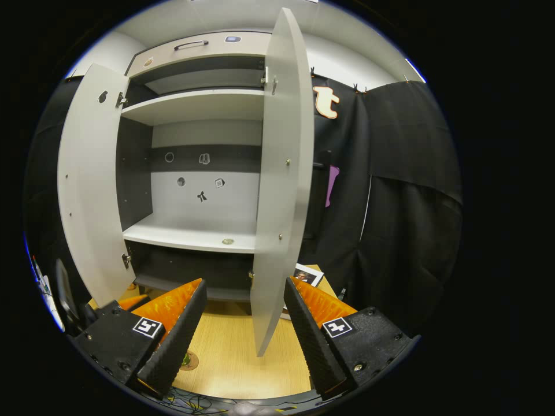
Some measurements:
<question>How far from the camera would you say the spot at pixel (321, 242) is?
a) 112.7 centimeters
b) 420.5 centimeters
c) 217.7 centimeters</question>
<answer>a</answer>
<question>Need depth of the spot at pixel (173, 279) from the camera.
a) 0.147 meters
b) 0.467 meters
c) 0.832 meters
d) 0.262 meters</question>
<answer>b</answer>
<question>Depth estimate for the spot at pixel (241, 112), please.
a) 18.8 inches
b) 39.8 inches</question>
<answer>a</answer>
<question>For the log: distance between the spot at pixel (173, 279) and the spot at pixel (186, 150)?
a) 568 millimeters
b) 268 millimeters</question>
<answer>a</answer>
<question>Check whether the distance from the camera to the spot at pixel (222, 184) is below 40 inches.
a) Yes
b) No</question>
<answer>a</answer>
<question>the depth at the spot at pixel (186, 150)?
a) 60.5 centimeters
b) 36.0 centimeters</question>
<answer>a</answer>
